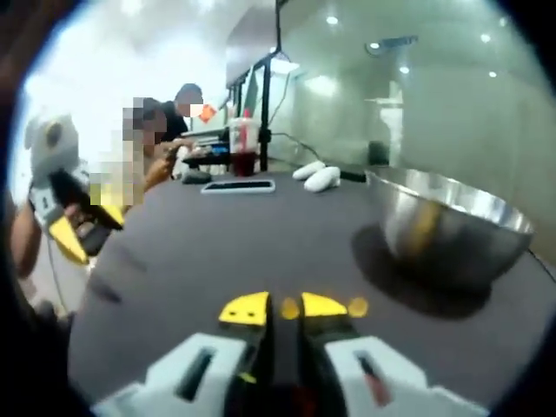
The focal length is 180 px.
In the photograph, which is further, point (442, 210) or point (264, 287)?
point (264, 287)

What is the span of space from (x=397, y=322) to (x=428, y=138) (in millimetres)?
525

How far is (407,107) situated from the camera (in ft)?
1.343

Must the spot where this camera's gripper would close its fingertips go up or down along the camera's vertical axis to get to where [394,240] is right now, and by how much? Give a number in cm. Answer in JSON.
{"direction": "up", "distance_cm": 3.3}

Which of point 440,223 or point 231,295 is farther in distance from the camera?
point 231,295

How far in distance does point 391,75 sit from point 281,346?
714 millimetres

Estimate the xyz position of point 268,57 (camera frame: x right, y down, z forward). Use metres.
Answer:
(-0.057, -0.530, 0.469)

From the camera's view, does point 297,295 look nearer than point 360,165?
Yes

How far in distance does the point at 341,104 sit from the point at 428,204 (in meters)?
0.748

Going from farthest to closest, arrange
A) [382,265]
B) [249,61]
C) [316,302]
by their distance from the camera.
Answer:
[249,61] > [382,265] > [316,302]

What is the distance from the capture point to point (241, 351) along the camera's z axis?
0.162ft

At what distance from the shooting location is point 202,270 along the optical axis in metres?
0.151

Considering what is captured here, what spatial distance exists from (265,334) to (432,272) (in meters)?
0.118

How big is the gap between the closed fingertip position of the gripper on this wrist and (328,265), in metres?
0.051

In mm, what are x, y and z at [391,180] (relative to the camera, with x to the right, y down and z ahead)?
(127, -36, 191)

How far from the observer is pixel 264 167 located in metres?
0.838

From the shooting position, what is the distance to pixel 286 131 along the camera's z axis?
1115 millimetres

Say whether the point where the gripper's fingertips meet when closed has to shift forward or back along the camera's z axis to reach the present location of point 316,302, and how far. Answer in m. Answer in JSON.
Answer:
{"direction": "back", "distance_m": 0.033}

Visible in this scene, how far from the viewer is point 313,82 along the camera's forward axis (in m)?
0.769

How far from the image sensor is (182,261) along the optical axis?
160 mm

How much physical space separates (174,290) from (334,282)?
136mm

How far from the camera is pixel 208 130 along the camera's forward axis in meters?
0.623

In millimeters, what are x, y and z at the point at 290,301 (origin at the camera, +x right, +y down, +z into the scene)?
(4, 67, 123)

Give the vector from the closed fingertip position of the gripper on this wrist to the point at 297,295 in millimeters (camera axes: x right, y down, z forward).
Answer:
(-2, 11, 3)

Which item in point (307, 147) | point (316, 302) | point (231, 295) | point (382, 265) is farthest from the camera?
point (307, 147)

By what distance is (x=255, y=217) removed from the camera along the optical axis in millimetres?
268

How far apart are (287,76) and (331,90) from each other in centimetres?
44.5
